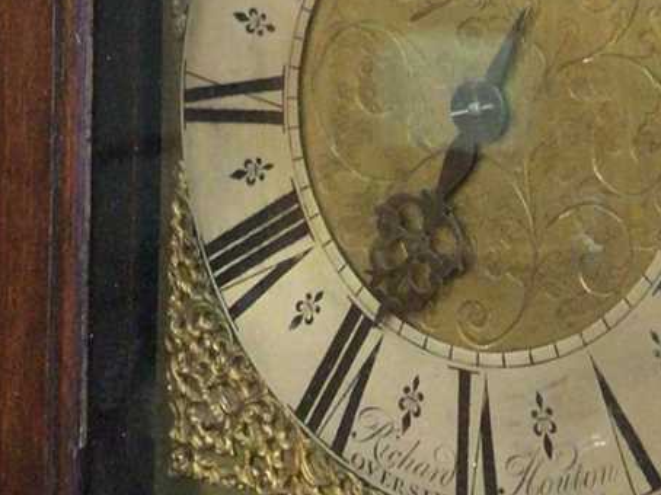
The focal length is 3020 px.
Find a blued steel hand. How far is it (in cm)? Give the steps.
Pixel: (431, 213)
Edges: (392, 307), (527, 8)
Apparent span = √((527 - 392)² + (307 - 8)²) = 328 px
Physical span ≈ 9.3 cm
Depth = focal length × physical span / apparent span = 3020 × 9.3 / 328 = 85.6 cm
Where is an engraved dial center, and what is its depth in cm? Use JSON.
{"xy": [507, 108], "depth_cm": 84.4}
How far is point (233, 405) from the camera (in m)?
0.898
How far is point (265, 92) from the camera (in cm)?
89.1
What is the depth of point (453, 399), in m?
0.849
